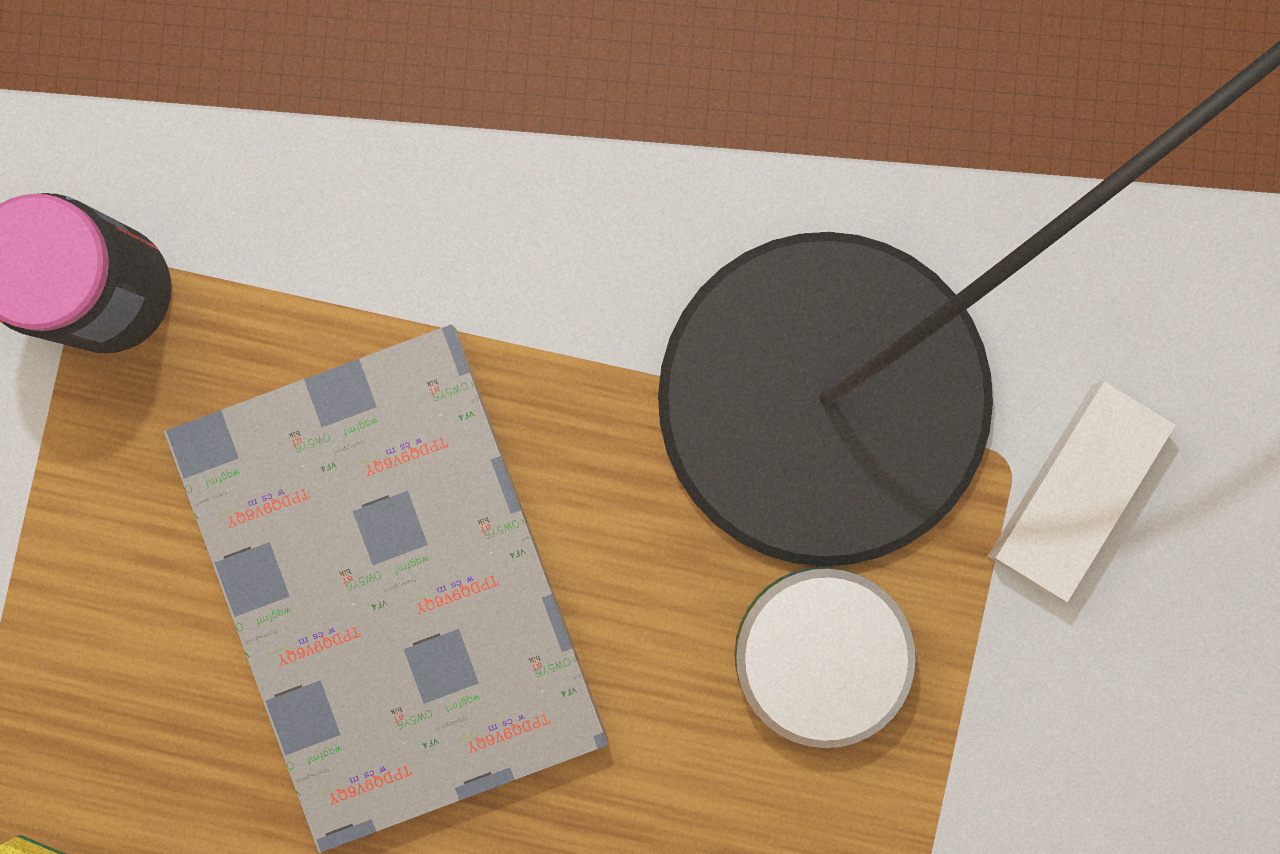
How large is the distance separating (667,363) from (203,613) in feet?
0.845

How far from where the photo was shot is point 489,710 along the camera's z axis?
3.798 feet

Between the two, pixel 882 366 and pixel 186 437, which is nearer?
pixel 882 366

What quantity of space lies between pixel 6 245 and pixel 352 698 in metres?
0.272

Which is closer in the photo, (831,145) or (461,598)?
(461,598)

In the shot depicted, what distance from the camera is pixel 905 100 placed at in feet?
6.550

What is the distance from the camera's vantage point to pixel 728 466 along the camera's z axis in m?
1.169

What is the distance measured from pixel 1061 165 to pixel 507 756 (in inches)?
39.51

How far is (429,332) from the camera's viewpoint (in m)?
1.163

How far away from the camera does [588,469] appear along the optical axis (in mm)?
1188

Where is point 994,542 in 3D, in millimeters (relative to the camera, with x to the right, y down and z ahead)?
(173, 56, 1186)

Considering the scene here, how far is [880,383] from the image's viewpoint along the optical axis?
46.07 inches

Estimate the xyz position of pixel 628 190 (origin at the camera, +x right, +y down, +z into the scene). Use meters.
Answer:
(-0.006, -0.116, 1.192)

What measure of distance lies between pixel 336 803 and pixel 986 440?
35.7cm

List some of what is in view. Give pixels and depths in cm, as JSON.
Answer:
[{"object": "can", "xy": [824, 657], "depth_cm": 115.0}, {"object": "block", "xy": [1081, 490], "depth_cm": 115.7}]

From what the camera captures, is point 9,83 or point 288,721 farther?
point 9,83

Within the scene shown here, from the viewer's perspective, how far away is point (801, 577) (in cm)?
115.3

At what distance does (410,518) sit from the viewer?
1.160 metres
